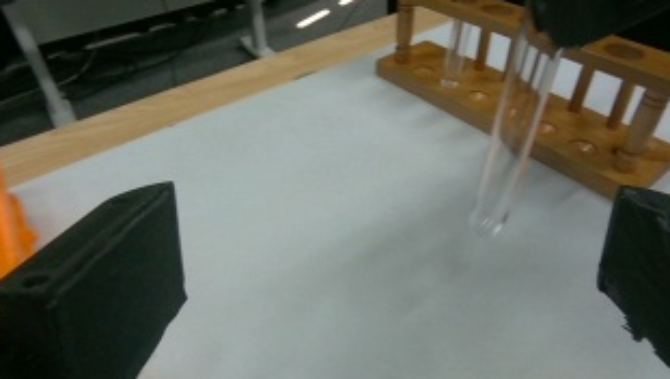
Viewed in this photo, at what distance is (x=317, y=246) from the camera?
0.278 m

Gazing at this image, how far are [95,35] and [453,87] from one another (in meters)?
1.953

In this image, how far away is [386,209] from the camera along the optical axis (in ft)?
0.981

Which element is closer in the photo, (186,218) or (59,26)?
(186,218)

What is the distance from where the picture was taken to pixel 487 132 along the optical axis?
357 mm

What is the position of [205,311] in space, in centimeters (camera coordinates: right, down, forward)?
(-6.8, 6.4, 24.8)

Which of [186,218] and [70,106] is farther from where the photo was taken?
[70,106]

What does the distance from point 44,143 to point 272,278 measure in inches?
10.85

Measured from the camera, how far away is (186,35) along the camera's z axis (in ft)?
6.692

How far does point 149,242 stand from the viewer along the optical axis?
8.2 cm

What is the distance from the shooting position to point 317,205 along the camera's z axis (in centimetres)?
30.5

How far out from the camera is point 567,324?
232 mm

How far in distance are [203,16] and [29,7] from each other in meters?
0.859

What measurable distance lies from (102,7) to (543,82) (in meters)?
1.689

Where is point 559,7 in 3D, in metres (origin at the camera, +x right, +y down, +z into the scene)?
(0.058, -0.047, 0.119)

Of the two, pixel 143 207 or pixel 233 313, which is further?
pixel 233 313

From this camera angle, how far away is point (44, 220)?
30.5 cm

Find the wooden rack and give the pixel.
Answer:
(548, 91)
